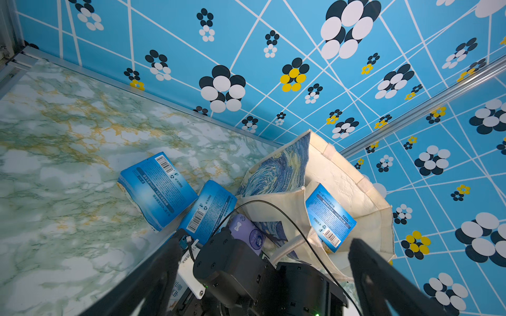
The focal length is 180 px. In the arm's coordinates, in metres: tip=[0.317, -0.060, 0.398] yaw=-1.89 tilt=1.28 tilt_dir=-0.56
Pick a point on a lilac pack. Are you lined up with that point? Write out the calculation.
Lilac pack: at (246, 232)
Where the gripper would land if lowered straight down: (131, 296)
Error right in the picture: about 0.198 m
Error up in the picture: about 0.124 m
Picture right, in the arm's axes = (cos(yaw), sin(yaw)) = (cos(-1.89), sin(-1.89)) = (-0.314, -0.949)
Picture up, in the arm's axes = (-sin(yaw), cos(yaw)) = (0.949, -0.314)
Move = error right * picture right + error up * picture up = 0.198 * (-0.314, -0.949) + 0.124 * (0.949, -0.314) = (0.056, -0.227) m
Goal = tip + move = (0.317, -0.060) + (0.056, -0.227) = (0.373, -0.287) m
Length of the move = sqrt(0.056^2 + (-0.227)^2) = 0.234 m
Lined up (within 0.02 m)? 0.234 >= 0.02, so no
